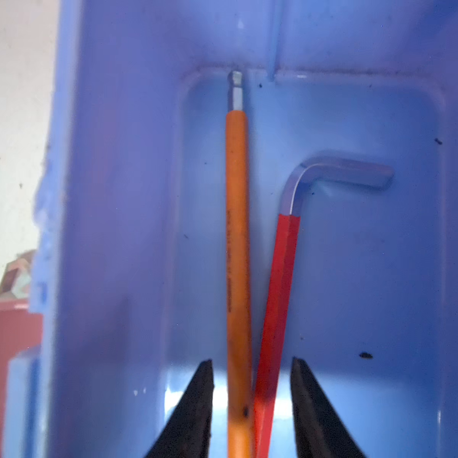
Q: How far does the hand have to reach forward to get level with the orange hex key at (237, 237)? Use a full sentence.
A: The forward distance from the fingertips along the tool axis to the orange hex key at (237, 237) is 1.7 inches.
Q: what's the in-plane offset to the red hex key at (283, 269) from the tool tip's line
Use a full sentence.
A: Aligning the claw with the red hex key at (283, 269) in the gripper frame takes 0.7 inches to the right and 0.7 inches up.
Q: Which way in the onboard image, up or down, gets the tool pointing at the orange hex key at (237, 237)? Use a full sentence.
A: The gripper, to aim squarely at the orange hex key at (237, 237), must move in the image up.
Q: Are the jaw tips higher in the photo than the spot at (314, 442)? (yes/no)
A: Yes.
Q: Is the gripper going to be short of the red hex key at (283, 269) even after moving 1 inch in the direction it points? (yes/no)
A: yes
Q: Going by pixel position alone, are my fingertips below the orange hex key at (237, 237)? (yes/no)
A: Yes.
